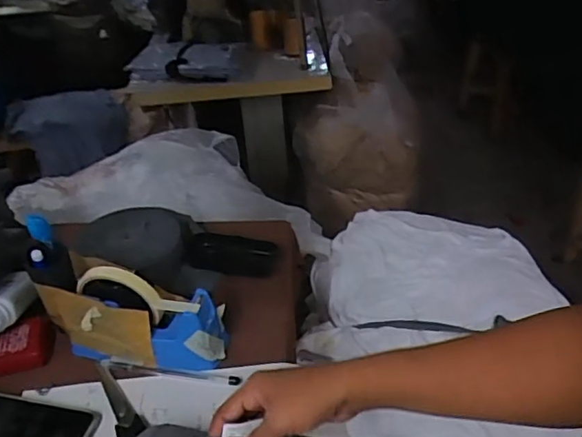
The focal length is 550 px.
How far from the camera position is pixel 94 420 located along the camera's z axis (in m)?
0.523

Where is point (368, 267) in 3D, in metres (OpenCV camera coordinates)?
(0.119, 0.075, 0.837)

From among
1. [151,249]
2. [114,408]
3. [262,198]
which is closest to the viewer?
[114,408]

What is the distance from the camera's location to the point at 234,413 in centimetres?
45.7

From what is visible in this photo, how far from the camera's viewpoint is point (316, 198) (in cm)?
145.7

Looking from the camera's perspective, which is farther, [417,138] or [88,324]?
[417,138]

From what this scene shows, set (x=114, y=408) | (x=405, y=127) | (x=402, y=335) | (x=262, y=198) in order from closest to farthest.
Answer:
(x=114, y=408) → (x=402, y=335) → (x=262, y=198) → (x=405, y=127)

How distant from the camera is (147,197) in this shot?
0.885 m

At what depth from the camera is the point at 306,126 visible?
54.00 inches

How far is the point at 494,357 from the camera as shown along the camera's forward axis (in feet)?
1.287

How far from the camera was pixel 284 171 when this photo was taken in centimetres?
168.3

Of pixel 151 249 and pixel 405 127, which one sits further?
pixel 405 127

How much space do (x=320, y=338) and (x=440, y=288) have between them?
0.202 meters

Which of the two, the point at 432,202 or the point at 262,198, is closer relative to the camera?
the point at 262,198

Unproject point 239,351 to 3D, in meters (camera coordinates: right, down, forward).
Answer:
(-0.054, 0.141, 0.585)

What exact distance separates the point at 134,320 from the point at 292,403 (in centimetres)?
20.4

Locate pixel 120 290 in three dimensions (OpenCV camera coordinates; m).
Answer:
(-0.166, 0.070, 0.545)

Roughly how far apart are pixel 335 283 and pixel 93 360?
381 mm

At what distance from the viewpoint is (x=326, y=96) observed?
1410 millimetres

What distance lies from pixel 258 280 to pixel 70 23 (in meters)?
1.653

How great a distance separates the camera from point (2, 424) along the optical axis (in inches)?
20.65

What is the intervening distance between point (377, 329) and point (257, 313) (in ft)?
0.674

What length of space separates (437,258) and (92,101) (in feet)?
4.690
